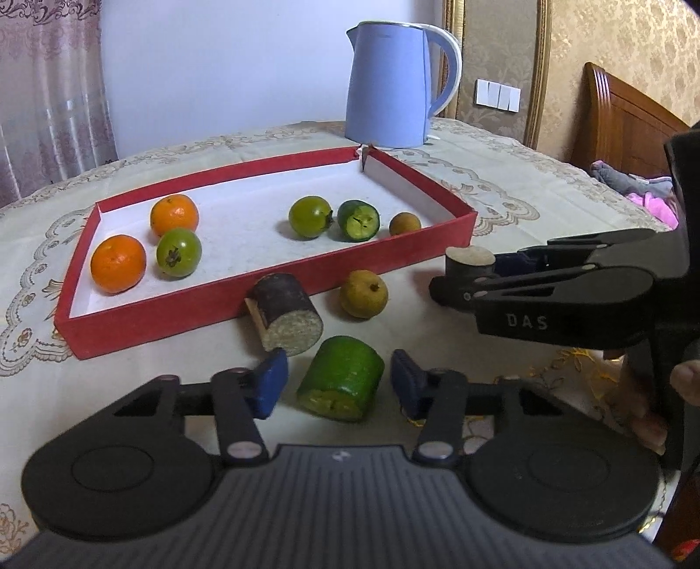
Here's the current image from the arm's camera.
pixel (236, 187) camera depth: 33 centimetres
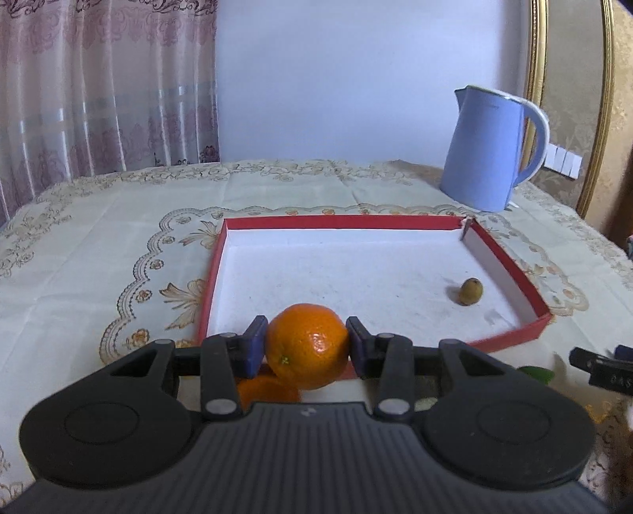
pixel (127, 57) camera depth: 65 centimetres
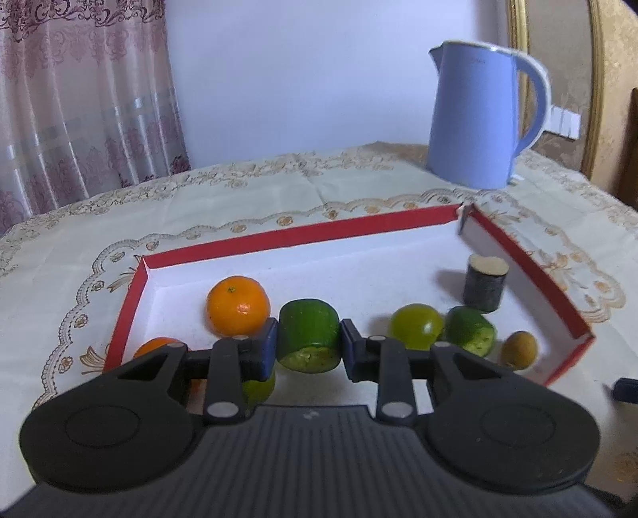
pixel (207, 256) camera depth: 24 centimetres
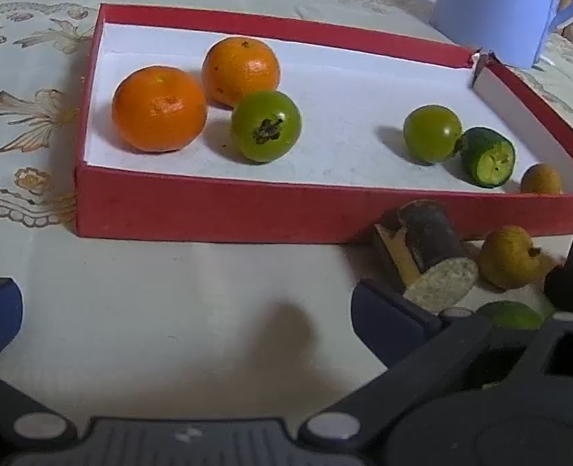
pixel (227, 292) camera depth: 18 centimetres
